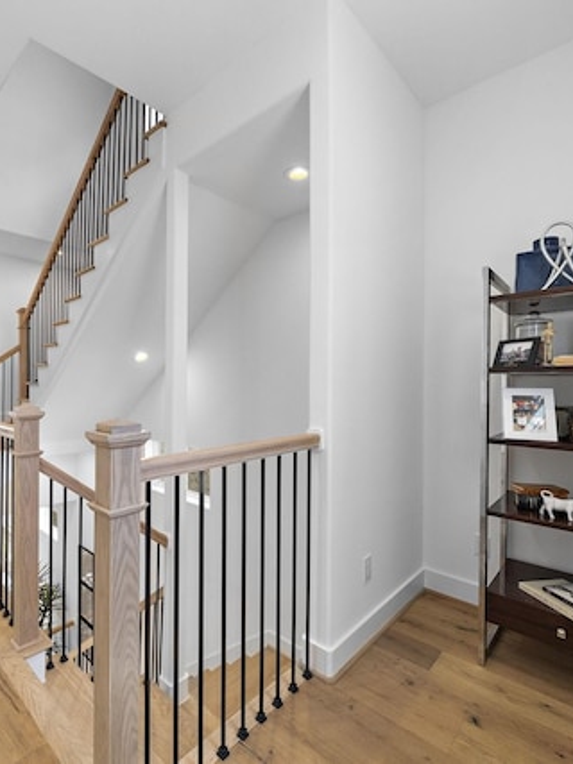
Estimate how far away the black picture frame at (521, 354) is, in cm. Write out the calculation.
Endpoints: (494, 353), (543, 350)
True size ≈ 19.4 cm
Apparent size = √((543 − 494)² + (353 − 350)²) = 49 px
Focal length ≈ 450 px
Depth = focal length × true size ÷ apparent size = 450 × 19.4 ÷ 49 = 178.2 cm
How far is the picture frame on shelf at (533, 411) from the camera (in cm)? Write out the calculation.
Endpoints: (502, 415), (556, 415)
True size ≈ 21.4 cm
Apparent size = 556 − 502 = 54 px
Depth = focal length × true size ÷ apparent size = 450 × 21.4 ÷ 54 = 178.3 cm
